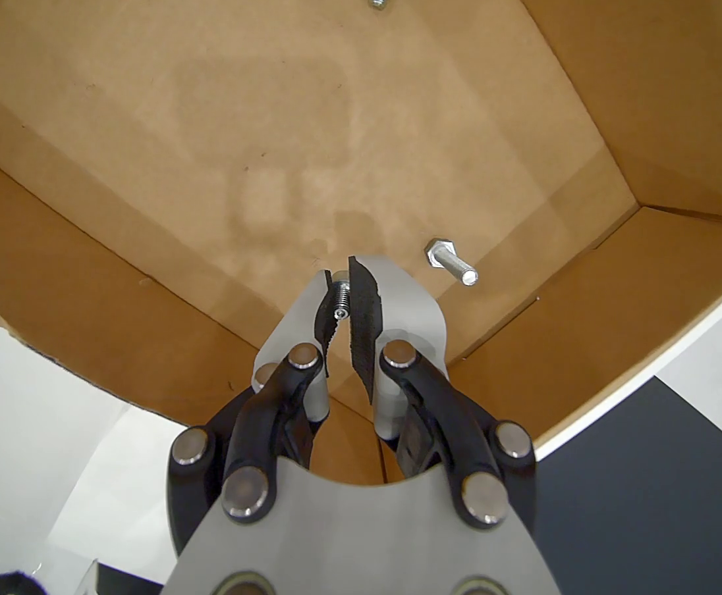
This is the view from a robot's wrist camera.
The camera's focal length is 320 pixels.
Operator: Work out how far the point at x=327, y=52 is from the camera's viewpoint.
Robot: Somewhere near 11.9 cm.
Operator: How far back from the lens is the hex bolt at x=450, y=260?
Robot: It's roughly 14.1 cm from the lens.
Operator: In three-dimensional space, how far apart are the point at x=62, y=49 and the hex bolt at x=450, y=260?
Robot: Looks like 17.7 cm.
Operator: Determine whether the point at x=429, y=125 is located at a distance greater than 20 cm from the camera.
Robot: no
